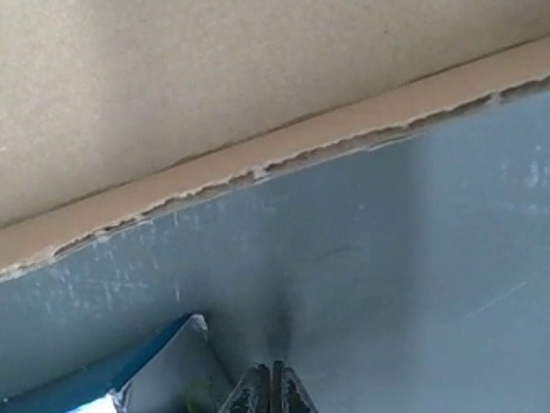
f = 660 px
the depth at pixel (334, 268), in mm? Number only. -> 143
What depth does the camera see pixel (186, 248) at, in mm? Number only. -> 149
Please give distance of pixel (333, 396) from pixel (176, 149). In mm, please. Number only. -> 67
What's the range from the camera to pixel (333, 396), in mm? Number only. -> 152
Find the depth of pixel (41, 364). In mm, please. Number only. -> 169
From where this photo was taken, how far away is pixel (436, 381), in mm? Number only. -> 145
